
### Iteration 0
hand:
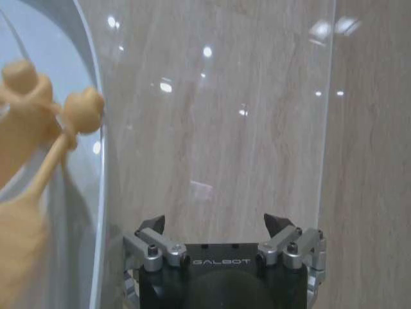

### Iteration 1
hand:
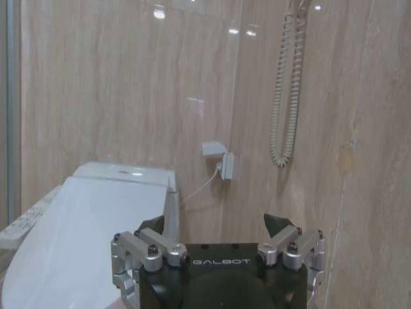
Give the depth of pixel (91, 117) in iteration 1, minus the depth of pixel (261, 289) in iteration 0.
93.2 centimeters
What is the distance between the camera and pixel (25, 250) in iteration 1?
53.9 centimeters
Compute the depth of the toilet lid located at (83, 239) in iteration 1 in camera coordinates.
57.8 centimeters
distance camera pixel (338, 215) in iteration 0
46.9 centimeters
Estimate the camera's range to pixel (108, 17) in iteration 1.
101.7 centimeters
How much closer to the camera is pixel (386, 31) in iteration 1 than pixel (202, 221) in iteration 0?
23.9 centimeters
